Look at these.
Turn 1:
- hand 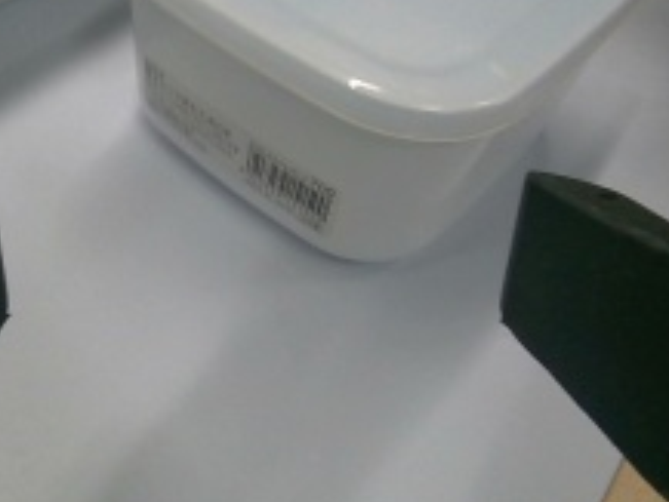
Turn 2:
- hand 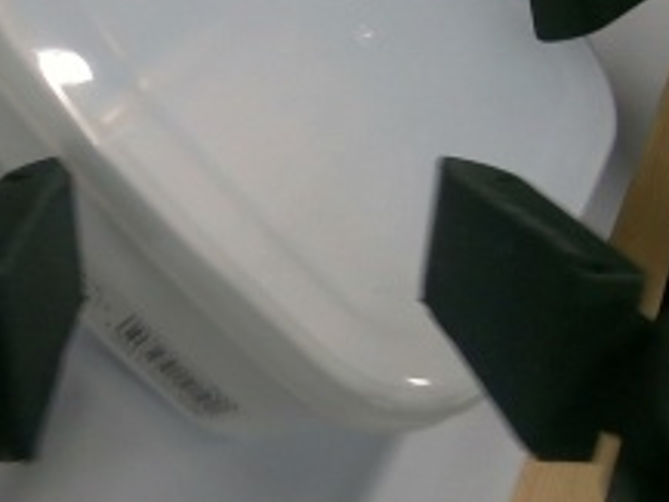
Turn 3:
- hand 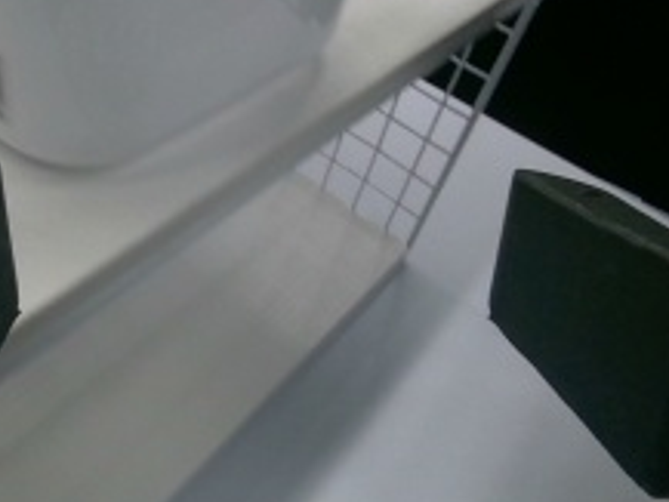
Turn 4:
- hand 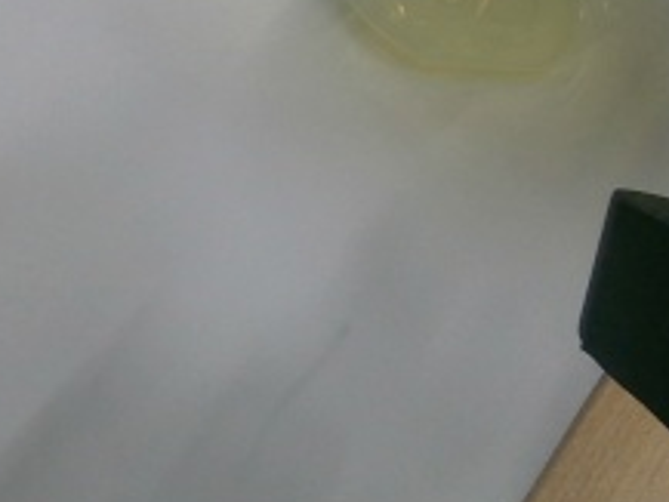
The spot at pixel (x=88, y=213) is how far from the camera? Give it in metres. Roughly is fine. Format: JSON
{"value_m": 0.14}
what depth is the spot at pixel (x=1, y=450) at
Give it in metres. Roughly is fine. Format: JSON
{"value_m": 0.12}
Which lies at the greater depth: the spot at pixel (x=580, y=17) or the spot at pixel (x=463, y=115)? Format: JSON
{"value": "spot at pixel (x=580, y=17)"}
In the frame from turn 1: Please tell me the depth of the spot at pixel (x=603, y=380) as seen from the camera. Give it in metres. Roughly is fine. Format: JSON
{"value_m": 0.09}
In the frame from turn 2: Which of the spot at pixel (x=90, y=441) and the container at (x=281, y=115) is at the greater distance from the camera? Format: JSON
{"value": "spot at pixel (x=90, y=441)"}
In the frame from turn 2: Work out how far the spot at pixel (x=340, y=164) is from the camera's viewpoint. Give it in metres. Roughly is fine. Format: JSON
{"value_m": 0.11}
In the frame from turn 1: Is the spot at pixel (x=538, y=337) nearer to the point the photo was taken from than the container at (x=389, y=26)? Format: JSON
{"value": true}
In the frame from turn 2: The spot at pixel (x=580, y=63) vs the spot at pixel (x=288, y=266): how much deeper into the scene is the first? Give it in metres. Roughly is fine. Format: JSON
{"value_m": 0.07}
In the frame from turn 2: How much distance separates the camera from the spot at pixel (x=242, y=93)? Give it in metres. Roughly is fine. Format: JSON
{"value_m": 0.11}
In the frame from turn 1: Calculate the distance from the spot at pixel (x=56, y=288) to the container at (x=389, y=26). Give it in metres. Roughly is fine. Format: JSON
{"value_m": 0.10}
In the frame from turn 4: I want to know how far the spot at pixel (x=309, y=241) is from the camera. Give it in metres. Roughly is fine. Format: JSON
{"value_m": 0.15}
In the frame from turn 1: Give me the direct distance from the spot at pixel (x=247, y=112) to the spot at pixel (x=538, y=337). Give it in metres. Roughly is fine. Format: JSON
{"value_m": 0.09}
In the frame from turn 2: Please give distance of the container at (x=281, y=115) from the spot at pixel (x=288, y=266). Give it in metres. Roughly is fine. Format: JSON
{"value_m": 0.03}
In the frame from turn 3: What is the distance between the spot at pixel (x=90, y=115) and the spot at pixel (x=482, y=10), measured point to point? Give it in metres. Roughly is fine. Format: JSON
{"value_m": 0.17}
